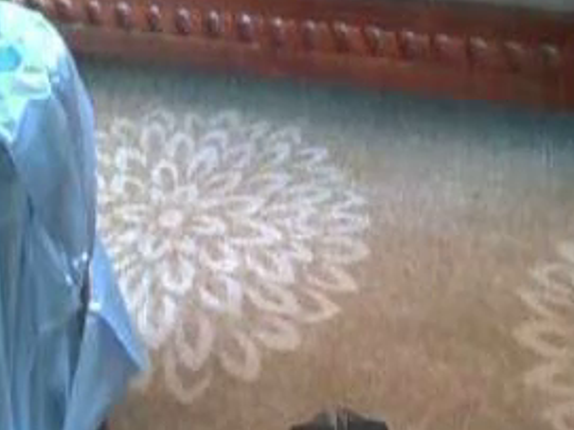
estimated 3D distance, the point at 94,299 to the point at 447,13:
525 mm.
estimated 3D distance, the point at 162,303 to the point at 566,212:
465 mm.
estimated 3D distance, the point at 392,15 to the point at 483,225:
209 mm.
the point at 447,13 distance to camera:
788 mm.
